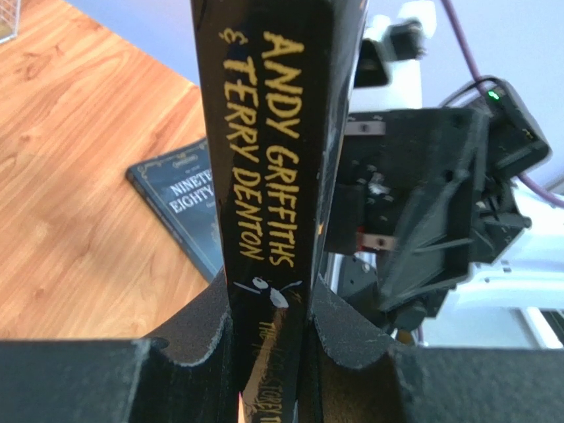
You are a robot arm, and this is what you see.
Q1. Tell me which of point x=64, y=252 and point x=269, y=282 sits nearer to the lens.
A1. Point x=269, y=282.

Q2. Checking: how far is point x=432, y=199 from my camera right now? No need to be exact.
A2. Around 234 mm.

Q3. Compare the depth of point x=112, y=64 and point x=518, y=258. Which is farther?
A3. Point x=112, y=64.

